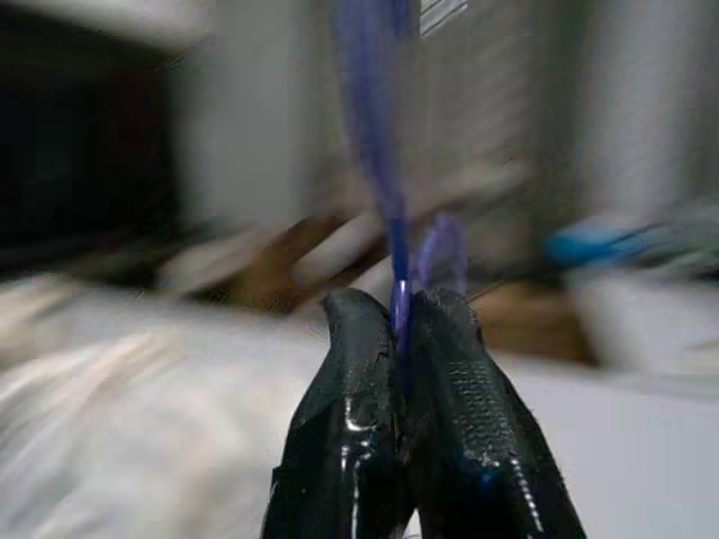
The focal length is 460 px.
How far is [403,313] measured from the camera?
9.2 cm

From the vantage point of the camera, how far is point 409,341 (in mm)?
84

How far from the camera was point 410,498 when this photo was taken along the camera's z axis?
0.068 m

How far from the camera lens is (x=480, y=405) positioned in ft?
0.202

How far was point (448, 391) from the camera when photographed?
0.213 feet

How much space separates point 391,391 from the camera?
6.6 cm

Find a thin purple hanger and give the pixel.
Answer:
(378, 135)

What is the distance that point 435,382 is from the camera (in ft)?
0.222

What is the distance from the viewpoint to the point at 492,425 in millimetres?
60
